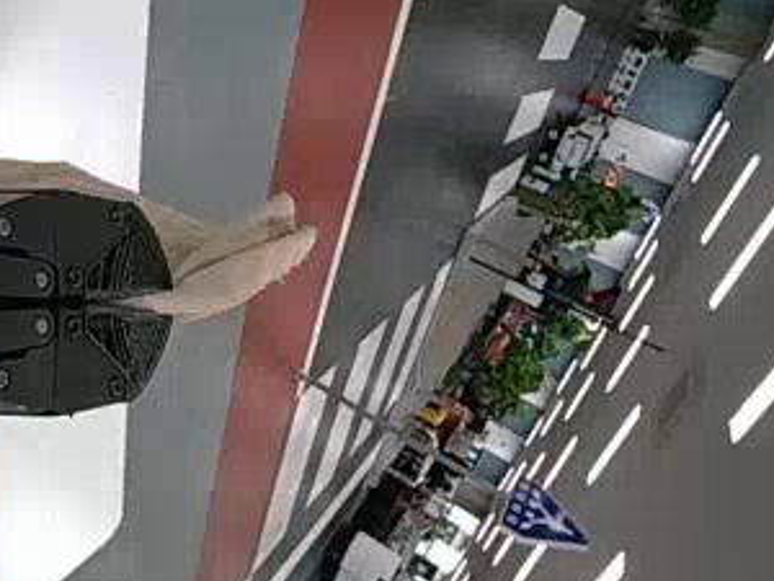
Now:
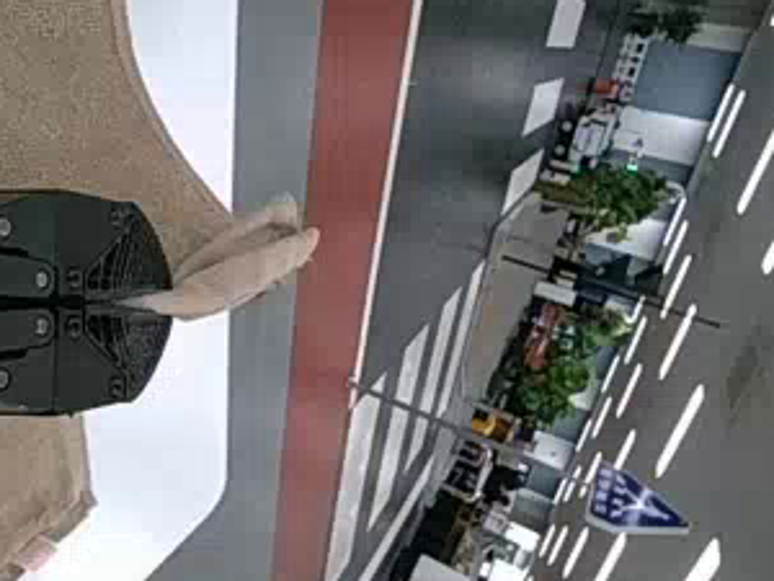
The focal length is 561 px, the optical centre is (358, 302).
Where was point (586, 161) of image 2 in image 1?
[567, 171]
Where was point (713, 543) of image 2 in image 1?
[620, 555]
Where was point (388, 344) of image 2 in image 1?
[342, 337]
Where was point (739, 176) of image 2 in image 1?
[708, 207]
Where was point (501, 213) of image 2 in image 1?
[476, 214]
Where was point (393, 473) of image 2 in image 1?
[337, 456]
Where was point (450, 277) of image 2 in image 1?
[415, 273]
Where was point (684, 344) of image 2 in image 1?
[632, 363]
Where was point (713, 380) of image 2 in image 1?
[650, 402]
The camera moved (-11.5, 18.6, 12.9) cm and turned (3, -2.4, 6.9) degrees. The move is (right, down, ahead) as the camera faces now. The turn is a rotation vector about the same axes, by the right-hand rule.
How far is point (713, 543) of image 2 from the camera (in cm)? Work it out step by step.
In image 1: (620, 555)
Lens distortion: small
Corrected for the turn = (620, 555) rotated by (-3, 2.4, -6.9) degrees = (688, 561)
Parallax in x = 688 − 713 = -25 px
Pixels from centre = 688 − 358 = 330 px
Depth = (focal length × move right − pixels from centre × move ahead) ÷ parallax = (561 × (-11.5) − 330 × 12.9) ÷ (-25) = (-6451.5 − 4257) ÷ (-25) = -10708.5 ÷ (-25) = 428.3 cm
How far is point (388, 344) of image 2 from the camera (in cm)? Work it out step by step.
In image 1: (342, 337)
Lens distortion: small
Corrected for the turn = (342, 337) rotated by (-3, 2.4, -6.9) degrees = (372, 367)
Parallax in y = 367 − 344 = 23 px
Pixels from centre = 367 − 302 = 65 px
Depth = (focal length × move down − pixels from centre × move ahead) ÷ parallax = (561 × 18.6 − 65 × 12.9) ÷ 23 = (10434.6 − 838.5) ÷ 23 = 9596.1 ÷ 23 = 417.2 cm
